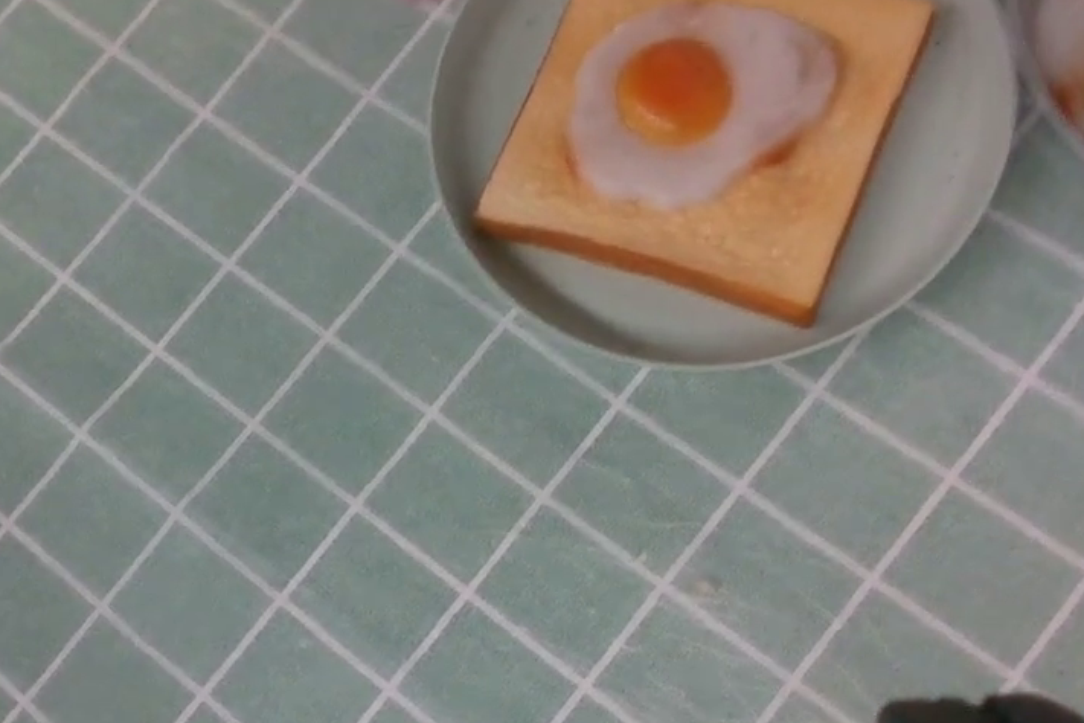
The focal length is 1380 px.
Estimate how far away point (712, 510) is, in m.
0.437
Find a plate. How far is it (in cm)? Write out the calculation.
Pixel: (628, 319)
Edge pixels: (430, 132), (1011, 132)
Size in the image = 1011 - 430 = 581 px
Actual size ≈ 18.5 cm
Distance = focal length * actual size / size in the image = 1380 * 18.5 / 581 = 43.9 cm
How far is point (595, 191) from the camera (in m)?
0.452
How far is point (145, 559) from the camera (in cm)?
46.9
